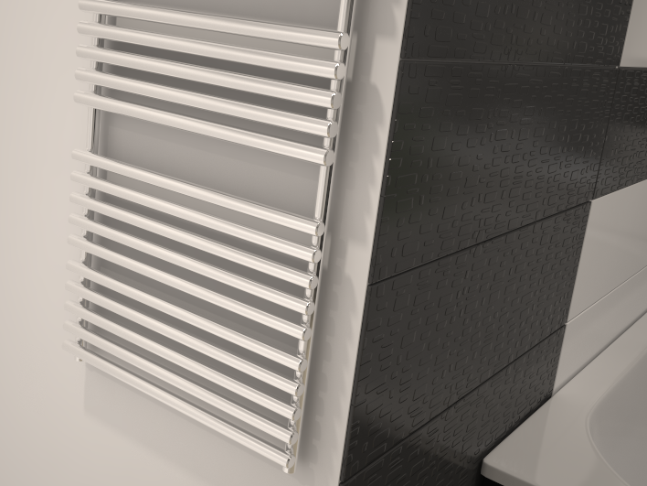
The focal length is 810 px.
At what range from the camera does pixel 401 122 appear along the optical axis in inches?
38.4

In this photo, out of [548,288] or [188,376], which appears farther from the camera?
[548,288]

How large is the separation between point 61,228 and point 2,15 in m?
0.38

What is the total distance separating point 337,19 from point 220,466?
0.67 meters

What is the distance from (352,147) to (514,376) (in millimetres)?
779

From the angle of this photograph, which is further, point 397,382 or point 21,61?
point 21,61

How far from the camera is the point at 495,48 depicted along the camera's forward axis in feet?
3.75

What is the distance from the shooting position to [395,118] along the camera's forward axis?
3.16ft

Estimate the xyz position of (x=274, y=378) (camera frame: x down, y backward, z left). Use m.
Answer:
(0.18, -1.07, 0.06)

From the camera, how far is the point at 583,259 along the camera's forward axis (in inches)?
70.7

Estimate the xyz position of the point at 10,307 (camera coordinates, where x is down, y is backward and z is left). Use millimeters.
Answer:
(120, -1483, 578)

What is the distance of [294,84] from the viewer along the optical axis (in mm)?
979

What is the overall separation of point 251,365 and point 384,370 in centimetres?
18

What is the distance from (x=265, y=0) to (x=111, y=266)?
20.3 inches

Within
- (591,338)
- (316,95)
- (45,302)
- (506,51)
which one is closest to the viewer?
(316,95)

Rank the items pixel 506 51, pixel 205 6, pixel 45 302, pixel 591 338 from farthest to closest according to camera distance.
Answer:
1. pixel 591 338
2. pixel 45 302
3. pixel 506 51
4. pixel 205 6

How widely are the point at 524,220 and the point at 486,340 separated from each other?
0.22 meters

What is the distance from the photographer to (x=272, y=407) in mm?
1077

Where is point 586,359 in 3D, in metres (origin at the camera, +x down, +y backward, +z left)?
(0.29, -2.04, -0.65)

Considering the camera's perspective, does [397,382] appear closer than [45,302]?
Yes

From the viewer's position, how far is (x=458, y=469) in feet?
4.80

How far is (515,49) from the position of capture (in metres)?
1.20

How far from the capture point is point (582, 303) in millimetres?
1883
